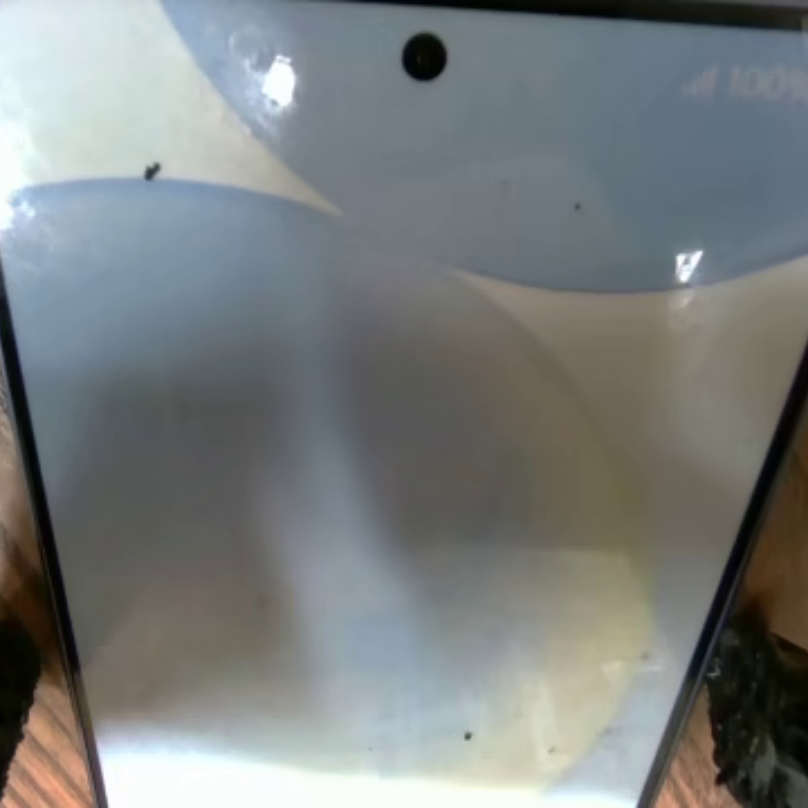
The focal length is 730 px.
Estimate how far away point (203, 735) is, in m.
0.100
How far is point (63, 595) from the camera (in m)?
0.091
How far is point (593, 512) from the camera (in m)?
0.082
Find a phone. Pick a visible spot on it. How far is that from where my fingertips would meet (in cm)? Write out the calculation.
Where the fingertips would meet: at (374, 663), depth ≈ 9.5 cm
Phone: at (420, 250), depth ≈ 6.8 cm
Ahead = object depth − fingertip depth = 6.8 − 9.5 = -2.7 cm
Right of the fingertips ≈ 0.5 cm
Down from the fingertips ≈ -4.8 cm
Total distance = √(ahead² + right² + down²) = √((-2.7)² + 0.5² + (-4.8)²) = 5.5 cm
